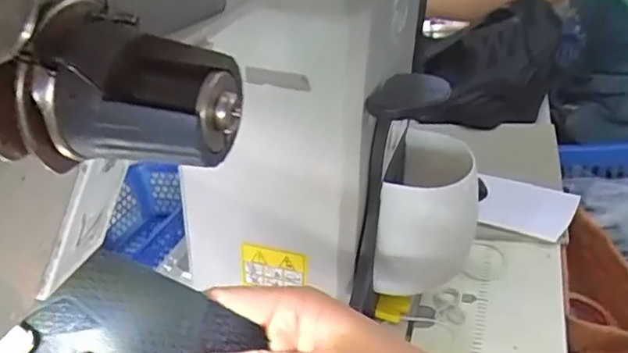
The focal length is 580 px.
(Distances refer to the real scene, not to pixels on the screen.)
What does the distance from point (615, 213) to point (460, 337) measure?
2.247ft

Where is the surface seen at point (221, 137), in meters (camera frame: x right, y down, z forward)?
(-0.015, -0.006, 0.091)

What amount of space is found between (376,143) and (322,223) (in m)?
0.068

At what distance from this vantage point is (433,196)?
15.74 inches

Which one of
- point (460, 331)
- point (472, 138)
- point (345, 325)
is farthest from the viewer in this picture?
point (472, 138)

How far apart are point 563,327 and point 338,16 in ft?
1.073

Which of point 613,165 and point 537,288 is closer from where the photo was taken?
point 537,288

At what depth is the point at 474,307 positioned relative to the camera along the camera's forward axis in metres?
0.482

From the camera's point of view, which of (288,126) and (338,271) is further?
(338,271)

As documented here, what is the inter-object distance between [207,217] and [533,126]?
22.97 inches

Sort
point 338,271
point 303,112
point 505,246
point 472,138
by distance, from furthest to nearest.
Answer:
1. point 472,138
2. point 505,246
3. point 338,271
4. point 303,112

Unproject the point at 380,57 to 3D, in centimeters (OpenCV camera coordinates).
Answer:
(5.2, -9.3, 45.1)

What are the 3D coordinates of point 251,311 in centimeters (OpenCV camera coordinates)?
(-2.5, 5.5, 23.3)

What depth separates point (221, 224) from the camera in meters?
0.409

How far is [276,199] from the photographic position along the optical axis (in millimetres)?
380

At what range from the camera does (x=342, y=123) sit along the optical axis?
338mm

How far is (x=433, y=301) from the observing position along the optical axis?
19.10 inches

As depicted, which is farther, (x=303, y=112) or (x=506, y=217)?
(x=506, y=217)

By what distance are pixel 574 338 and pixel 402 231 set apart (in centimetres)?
18.8

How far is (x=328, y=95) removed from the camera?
32.8 cm

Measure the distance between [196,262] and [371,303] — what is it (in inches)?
5.58

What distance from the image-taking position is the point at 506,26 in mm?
1065

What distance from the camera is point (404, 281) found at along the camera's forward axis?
0.430 meters
